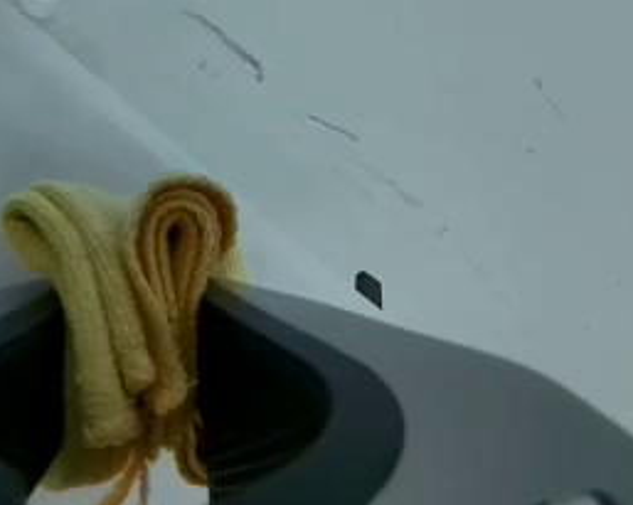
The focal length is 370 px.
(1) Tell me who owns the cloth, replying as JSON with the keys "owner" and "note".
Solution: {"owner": null, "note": "The photo doesn't show who owns the cloth, so I can't tell."}
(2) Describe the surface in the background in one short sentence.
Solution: It is a plain, pale surface with several dark scuff marks on it.
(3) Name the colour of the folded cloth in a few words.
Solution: Yellow, with some orange-brown shading
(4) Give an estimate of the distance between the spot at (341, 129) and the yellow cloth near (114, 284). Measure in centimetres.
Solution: 24.6
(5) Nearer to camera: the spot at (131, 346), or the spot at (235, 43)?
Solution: spot at (131, 346)
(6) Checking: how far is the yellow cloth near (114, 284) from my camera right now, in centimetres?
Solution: 9.1
